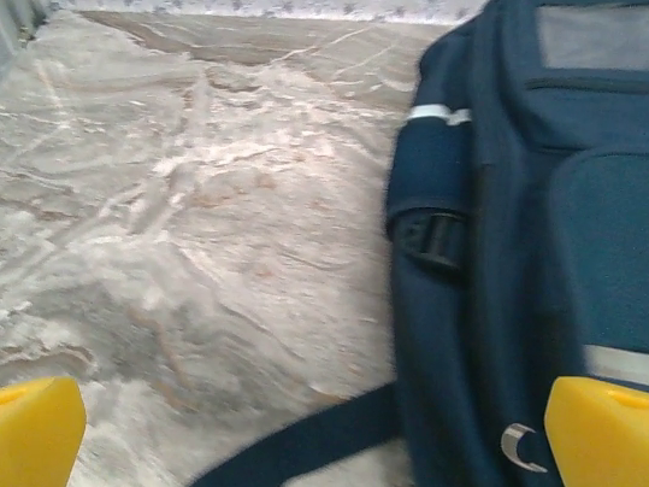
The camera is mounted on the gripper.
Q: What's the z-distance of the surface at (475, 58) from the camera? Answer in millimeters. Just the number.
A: 292
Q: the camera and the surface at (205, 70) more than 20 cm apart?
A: Yep
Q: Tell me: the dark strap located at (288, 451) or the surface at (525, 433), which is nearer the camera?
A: surface at (525, 433)
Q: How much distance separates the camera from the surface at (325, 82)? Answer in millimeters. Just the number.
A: 398
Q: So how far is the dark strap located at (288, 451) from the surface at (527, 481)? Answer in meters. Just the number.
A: 0.109
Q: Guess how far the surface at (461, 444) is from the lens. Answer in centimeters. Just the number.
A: 17.4
